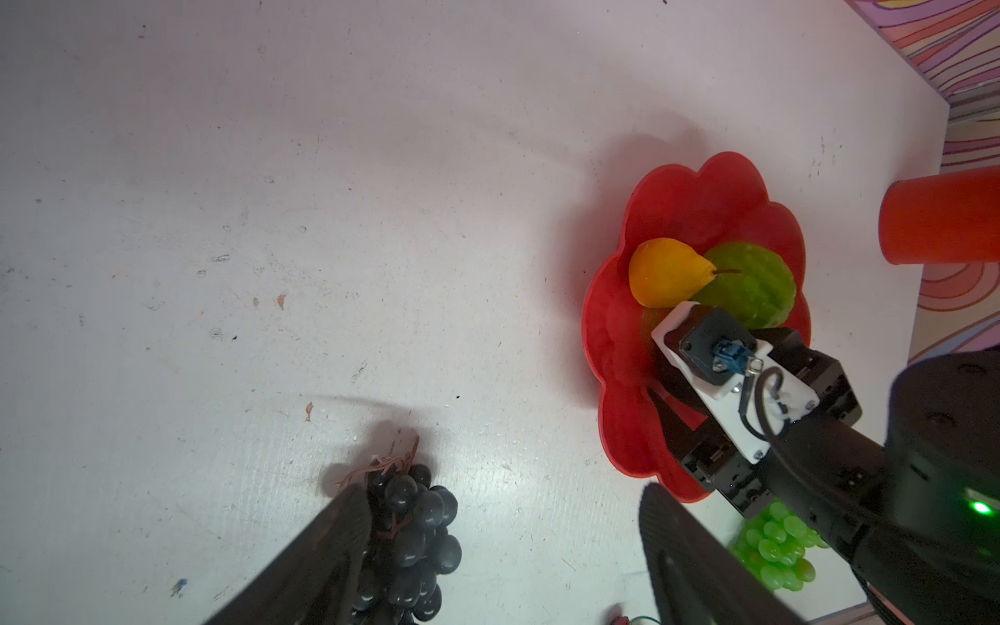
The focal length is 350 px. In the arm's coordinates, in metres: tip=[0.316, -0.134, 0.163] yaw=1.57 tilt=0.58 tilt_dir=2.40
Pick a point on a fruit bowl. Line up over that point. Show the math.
Fruit bowl: pixel (706, 207)
Where the gripper would land: (406, 377)
Error right in the image ≈ 0.244 m
Error up in the image ≈ 0.119 m
Image right, in the arm's axes = (cos(yaw), sin(yaw)) = (cos(1.57), sin(1.57)) = (0.001, 1.000)
Image up, in the arm's axes = (-sin(yaw), cos(yaw)) = (-1.000, 0.001)
Move = error right × image right + error up × image up = 0.244 × (0.001, 1.000) + 0.119 × (-1.000, 0.001) = (-0.119, 0.244) m
Goal = tip + move = (0.316, -0.134) + (-0.119, 0.244) = (0.197, 0.110) m
Distance to move = √((-0.119)² + 0.244²) = 0.271 m
Lined up before moving (within 0.02 m)? 0.271 ≥ 0.02, so no
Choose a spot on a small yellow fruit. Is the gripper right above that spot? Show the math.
Small yellow fruit: pixel (668, 270)
Where the gripper would land: (406, 377)
Error right in the image ≈ 0.180 m
Error up in the image ≈ 0.067 m
Image right, in the arm's axes = (cos(yaw), sin(yaw)) = (cos(1.57), sin(1.57)) = (0.001, 1.000)
Image up, in the arm's axes = (-sin(yaw), cos(yaw)) = (-1.000, 0.001)
Move = error right × image right + error up × image up = 0.180 × (0.001, 1.000) + 0.067 × (-1.000, 0.001) = (-0.067, 0.180) m
Goal = tip + move = (0.316, -0.134) + (-0.067, 0.180) = (0.249, 0.046) m
Distance to move = √((-0.067)² + 0.180²) = 0.192 m
Lined up (within 0.02 m)? 0.192 ≥ 0.02, so no
